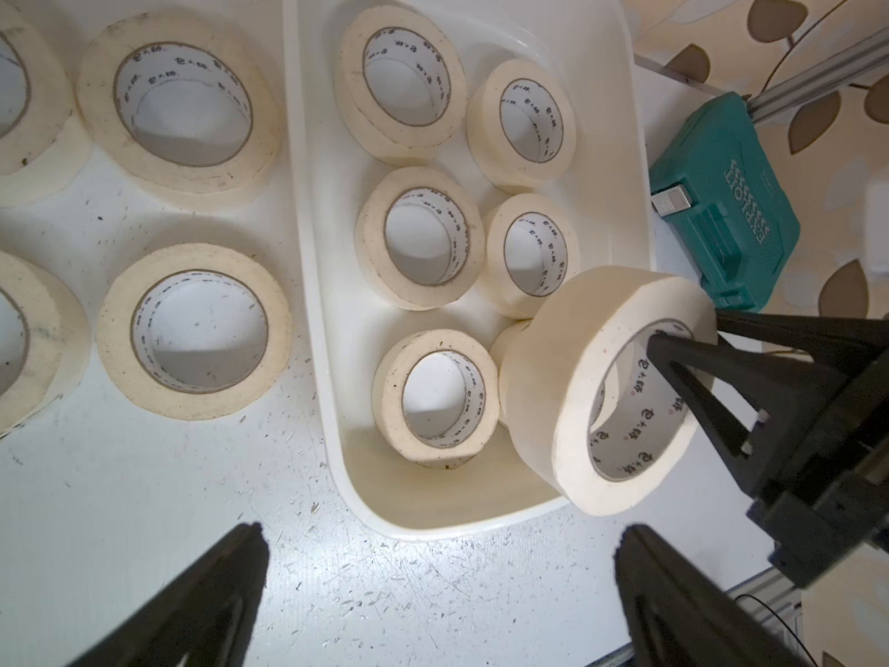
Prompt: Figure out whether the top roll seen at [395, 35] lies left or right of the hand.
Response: left

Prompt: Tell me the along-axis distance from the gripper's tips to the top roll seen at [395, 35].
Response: approx. 33.5 cm

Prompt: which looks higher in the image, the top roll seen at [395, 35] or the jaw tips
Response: the top roll seen at [395, 35]

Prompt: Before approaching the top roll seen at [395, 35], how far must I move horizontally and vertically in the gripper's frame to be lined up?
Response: left 4.1 cm, up 15.7 cm

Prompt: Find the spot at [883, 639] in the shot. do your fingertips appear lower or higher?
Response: higher

